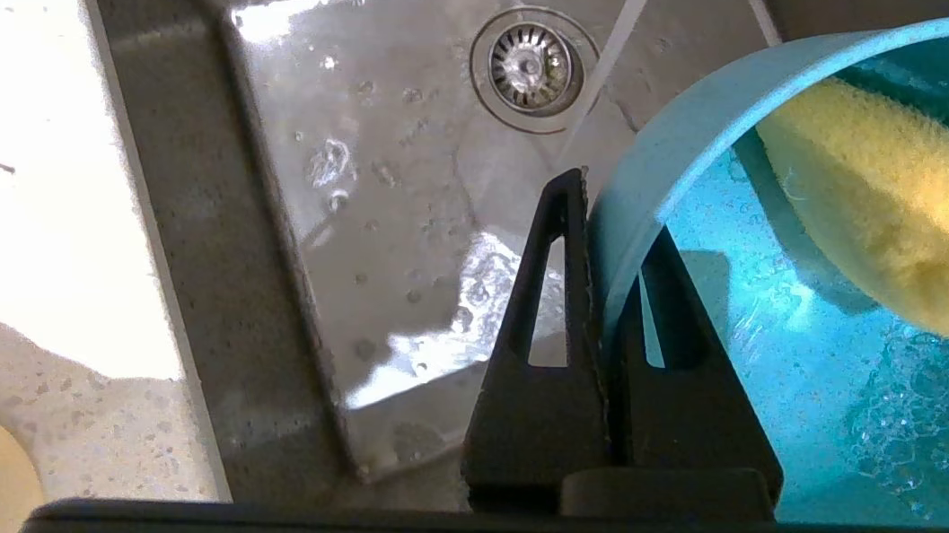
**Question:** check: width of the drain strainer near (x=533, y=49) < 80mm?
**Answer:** No.

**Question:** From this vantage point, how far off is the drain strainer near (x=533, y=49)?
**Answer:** It's 19.9in away.

